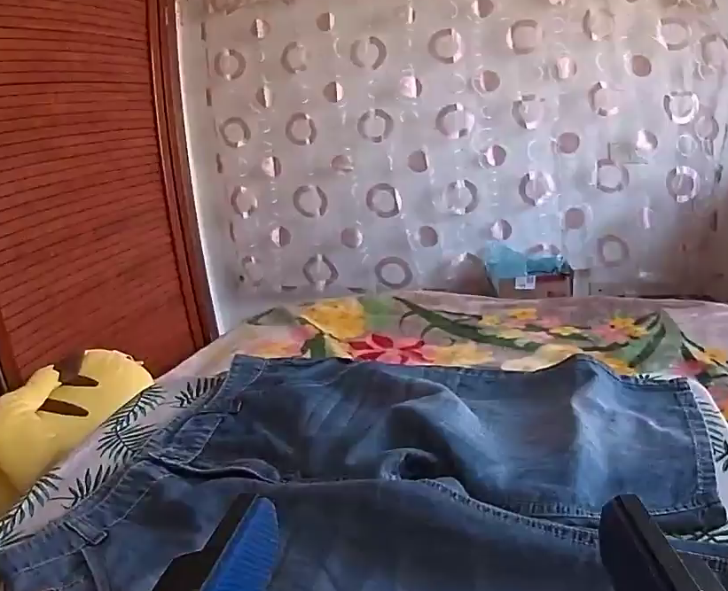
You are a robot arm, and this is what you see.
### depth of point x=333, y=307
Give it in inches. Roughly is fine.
62in

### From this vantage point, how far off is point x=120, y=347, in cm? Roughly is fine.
124cm

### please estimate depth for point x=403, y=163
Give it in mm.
2217mm

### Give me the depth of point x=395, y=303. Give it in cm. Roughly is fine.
159cm

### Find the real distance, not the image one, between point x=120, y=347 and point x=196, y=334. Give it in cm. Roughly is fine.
35cm

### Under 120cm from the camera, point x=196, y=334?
No

